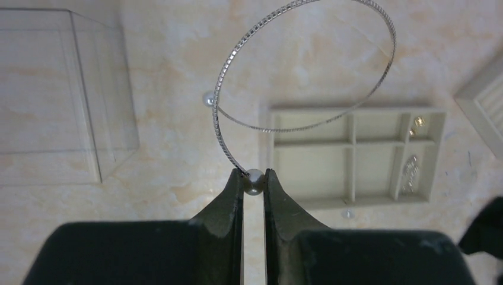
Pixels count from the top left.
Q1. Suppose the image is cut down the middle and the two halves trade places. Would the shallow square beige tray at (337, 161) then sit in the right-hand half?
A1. no

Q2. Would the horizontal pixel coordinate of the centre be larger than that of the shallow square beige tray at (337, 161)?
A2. no

